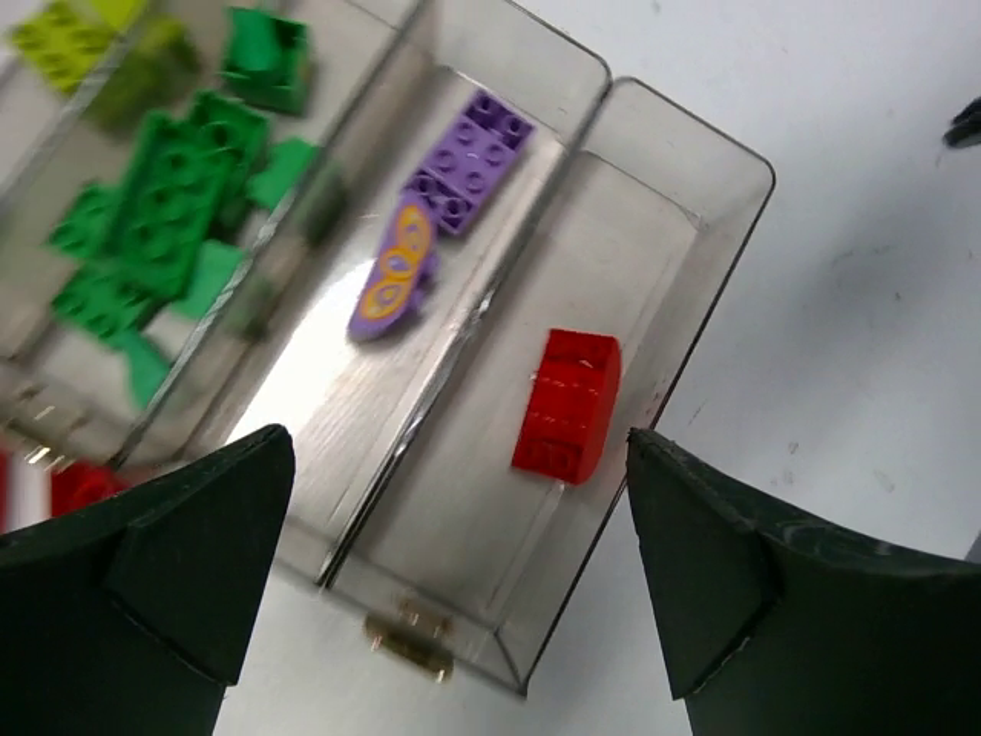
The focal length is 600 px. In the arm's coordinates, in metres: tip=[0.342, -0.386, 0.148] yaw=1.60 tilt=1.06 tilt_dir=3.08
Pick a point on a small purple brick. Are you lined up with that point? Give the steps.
Small purple brick: at (406, 253)
Going straight down, the gripper lands at: (424, 458)
Offset right in the image ≈ -0.012 m
Offset up in the image ≈ 0.082 m
Image right, in the arm's axes = (cos(yaw), sin(yaw)) = (cos(1.60), sin(1.60)) = (-0.029, 1.000)
Image up, in the arm's axes = (-sin(yaw), cos(yaw)) = (-1.000, -0.029)
Move = offset right × image right + offset up × image up = -0.012 × (-0.029, 1.000) + 0.082 × (-1.000, -0.029) = (-0.082, -0.014) m
Target = tip + move = (0.342, -0.386) + (-0.082, -0.014) = (0.260, -0.400) m
Length of the move = √((-0.082)² + (-0.014)²) = 0.083 m
Lined up (within 0.02 m)? 0.083 ≥ 0.02, so no
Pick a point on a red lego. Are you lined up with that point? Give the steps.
Red lego: at (577, 382)
Going straight down, the gripper lands at: (424, 458)
Offset right in the image ≈ 0.065 m
Offset up in the image ≈ 0.033 m
Image right, in the arm's axes = (cos(yaw), sin(yaw)) = (cos(1.60), sin(1.60)) = (-0.029, 1.000)
Image up, in the arm's axes = (-sin(yaw), cos(yaw)) = (-1.000, -0.029)
Move = offset right × image right + offset up × image up = 0.065 × (-0.029, 1.000) + 0.033 × (-1.000, -0.029) = (-0.035, 0.064) m
Target = tip + move = (0.342, -0.386) + (-0.035, 0.064) = (0.307, -0.322) m
Length of the move = √((-0.035)² + 0.064²) = 0.073 m
Lined up (within 0.02 m)? 0.073 ≥ 0.02, so no
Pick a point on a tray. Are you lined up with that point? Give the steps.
Tray: at (479, 543)
Going straight down, the gripper lands at: (424, 458)
Offset right in the image ≈ 0.026 m
Offset up in the image ≈ -0.038 m
Image right, in the arm's axes = (cos(yaw), sin(yaw)) = (cos(1.60), sin(1.60)) = (-0.029, 1.000)
Image up, in the arm's axes = (-sin(yaw), cos(yaw)) = (-1.000, -0.029)
Move = offset right × image right + offset up × image up = 0.026 × (-0.029, 1.000) + (-0.038) × (-1.000, -0.029) = (0.037, 0.027) m
Target = tip + move = (0.342, -0.386) + (0.037, 0.027) = (0.379, -0.359) m
Length of the move = √(0.037² + 0.027²) = 0.046 m
Lined up (within 0.02 m)? 0.046 ≥ 0.02, so no
